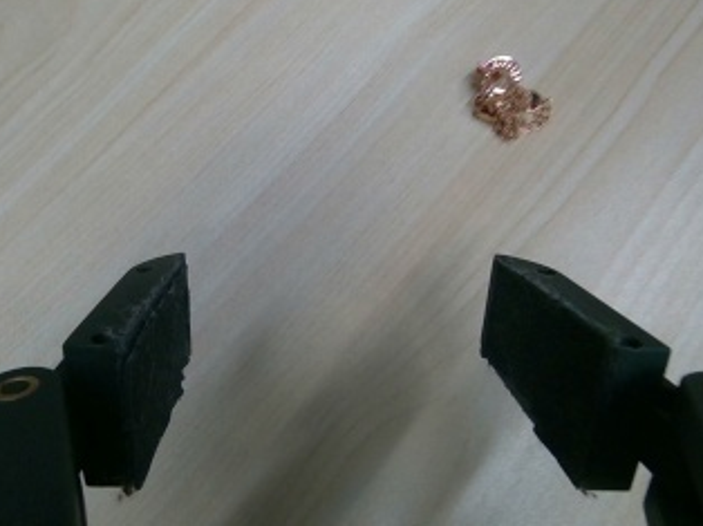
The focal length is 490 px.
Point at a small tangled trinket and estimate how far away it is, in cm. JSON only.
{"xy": [511, 106], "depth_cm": 14.5}
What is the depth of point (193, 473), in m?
0.122
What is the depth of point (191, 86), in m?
0.150
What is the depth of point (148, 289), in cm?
8.2
